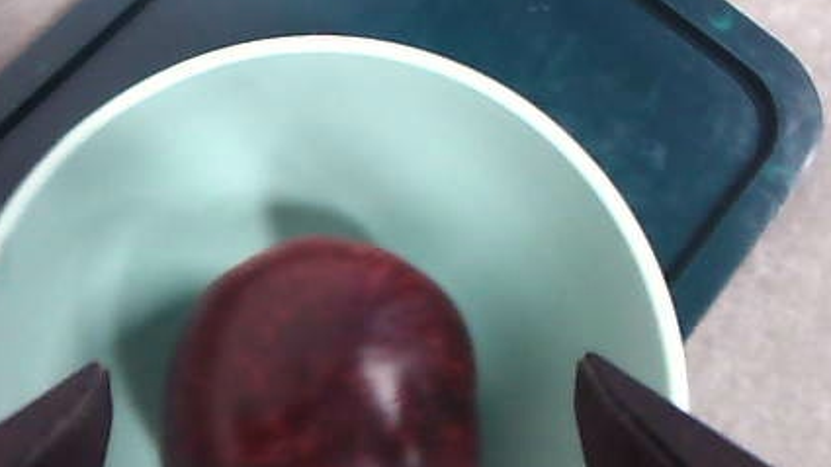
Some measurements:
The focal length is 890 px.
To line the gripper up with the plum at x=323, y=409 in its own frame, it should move 5 millimetres to the left and 20 millimetres down.
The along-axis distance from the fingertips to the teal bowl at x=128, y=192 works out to 58 millimetres.
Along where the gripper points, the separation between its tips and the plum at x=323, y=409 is 22 millimetres.
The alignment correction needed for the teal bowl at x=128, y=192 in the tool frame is 44 millimetres to the left and 6 millimetres up.
